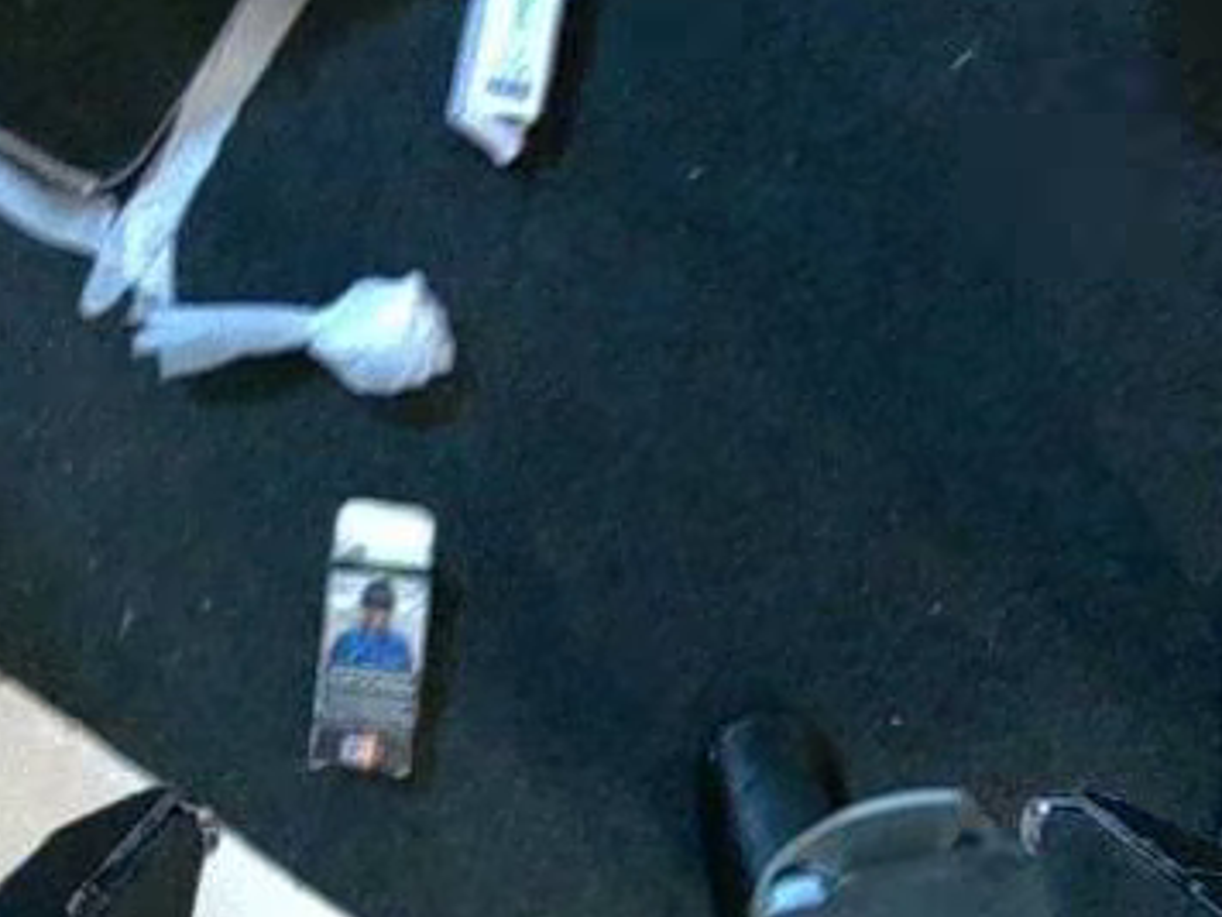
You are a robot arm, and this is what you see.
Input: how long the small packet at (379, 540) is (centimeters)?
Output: 12.4
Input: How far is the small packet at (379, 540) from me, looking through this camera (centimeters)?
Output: 63.9
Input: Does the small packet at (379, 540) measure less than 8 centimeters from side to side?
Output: yes
